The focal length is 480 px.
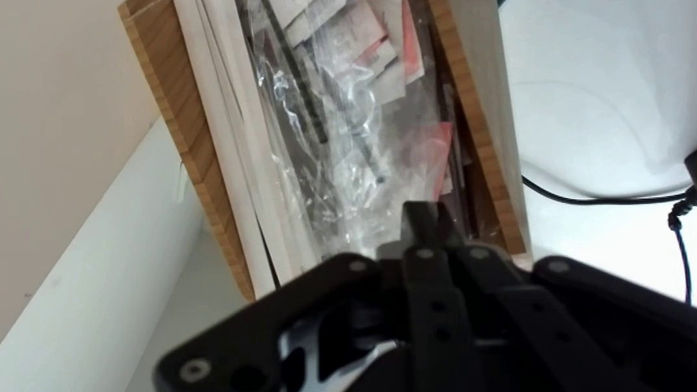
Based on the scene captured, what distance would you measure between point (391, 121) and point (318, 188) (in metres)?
0.057

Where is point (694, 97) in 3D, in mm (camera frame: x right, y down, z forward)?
(424, -122, 597)

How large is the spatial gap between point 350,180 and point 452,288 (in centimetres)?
14.1

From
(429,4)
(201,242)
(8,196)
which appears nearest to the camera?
(429,4)

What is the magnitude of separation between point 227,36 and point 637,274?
0.872 m

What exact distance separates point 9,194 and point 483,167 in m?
0.261

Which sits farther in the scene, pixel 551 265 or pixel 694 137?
pixel 694 137

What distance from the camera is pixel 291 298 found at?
10.7cm

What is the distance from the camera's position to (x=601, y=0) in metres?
0.532

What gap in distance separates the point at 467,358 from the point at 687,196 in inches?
30.82

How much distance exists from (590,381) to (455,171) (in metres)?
0.147

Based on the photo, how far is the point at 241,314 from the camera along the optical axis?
10.1 cm

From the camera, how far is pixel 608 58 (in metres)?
0.581

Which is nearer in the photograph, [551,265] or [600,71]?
[551,265]

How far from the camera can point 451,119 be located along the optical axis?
218mm

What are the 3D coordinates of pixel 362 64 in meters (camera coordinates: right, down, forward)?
(0.007, -0.065, 0.234)

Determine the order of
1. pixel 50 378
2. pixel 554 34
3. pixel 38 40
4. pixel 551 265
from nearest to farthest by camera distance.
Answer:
pixel 551 265
pixel 50 378
pixel 38 40
pixel 554 34

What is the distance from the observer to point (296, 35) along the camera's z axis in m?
0.250

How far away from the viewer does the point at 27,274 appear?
0.247 metres

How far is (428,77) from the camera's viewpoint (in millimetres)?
218

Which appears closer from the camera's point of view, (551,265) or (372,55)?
(551,265)

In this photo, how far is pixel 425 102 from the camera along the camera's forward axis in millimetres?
219

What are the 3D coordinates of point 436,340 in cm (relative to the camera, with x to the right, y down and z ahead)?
(1.6, 2.6, 8.8)
